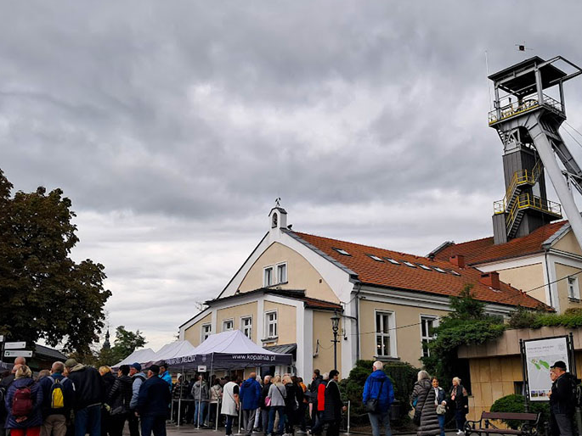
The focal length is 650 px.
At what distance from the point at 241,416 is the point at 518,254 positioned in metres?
23.2

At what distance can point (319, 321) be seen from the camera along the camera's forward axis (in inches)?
1033

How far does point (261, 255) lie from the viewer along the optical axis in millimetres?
32701

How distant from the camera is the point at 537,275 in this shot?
37.1 metres

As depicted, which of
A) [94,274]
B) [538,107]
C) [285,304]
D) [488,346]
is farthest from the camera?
[538,107]

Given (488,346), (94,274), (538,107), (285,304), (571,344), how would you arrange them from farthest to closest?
1. (538,107)
2. (94,274)
3. (285,304)
4. (488,346)
5. (571,344)

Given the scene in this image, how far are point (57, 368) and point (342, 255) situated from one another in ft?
66.3

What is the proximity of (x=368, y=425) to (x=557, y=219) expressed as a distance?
27307 mm

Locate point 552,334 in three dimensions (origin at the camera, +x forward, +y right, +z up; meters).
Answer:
(16.84, 6.91, -3.09)

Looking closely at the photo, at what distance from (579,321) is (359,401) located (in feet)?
27.2

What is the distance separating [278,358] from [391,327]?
6.74 metres

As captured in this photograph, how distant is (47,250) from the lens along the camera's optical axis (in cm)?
3240

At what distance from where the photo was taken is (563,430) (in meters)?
10.8

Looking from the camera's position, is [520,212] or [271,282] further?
[520,212]

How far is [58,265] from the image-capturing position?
3213cm

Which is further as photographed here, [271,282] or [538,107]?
[538,107]

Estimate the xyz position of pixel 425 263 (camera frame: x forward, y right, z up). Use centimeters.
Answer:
(3642, 758, -257)

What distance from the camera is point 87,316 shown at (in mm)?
33043

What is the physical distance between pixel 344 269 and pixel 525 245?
16901 mm

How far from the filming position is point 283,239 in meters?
31.4

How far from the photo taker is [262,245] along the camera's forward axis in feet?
108

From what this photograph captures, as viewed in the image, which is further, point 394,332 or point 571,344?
point 394,332

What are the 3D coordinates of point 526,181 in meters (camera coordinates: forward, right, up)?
(42.04, 15.53, 2.38)
